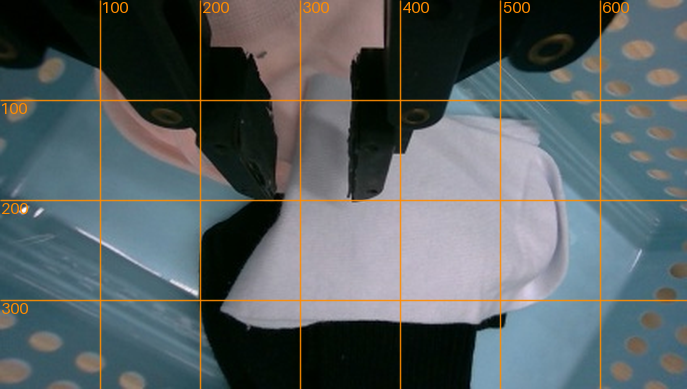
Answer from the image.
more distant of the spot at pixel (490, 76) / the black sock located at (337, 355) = the spot at pixel (490, 76)
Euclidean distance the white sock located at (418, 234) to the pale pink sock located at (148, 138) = 104 mm
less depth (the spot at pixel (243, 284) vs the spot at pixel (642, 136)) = the spot at pixel (243, 284)
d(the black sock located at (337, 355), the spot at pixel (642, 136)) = 162 mm
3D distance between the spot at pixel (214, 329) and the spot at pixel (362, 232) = 62 mm
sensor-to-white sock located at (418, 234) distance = 130 mm
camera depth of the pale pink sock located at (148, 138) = 126 mm
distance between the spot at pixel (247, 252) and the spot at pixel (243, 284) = 18 mm
